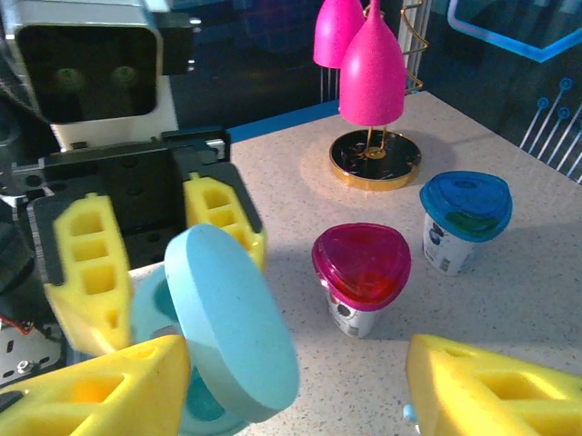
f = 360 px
How long is a straight line from the fingertips to the blue-lidded cup @ column 465, row 213? Roughly is fine. Don't use digits.
Answer:
Thirty-five centimetres.
Lateral offset, tool tip to the pink-lidded cup @ column 361, row 268? Roughly is fine. Don't use digits.
Answer:
Right by six centimetres.
Distance from the jaw tips to the pink-lidded cup @ column 361, row 268 along the approach axis? Roughly is fine. Don't use digits.
Answer:
Twenty-one centimetres.
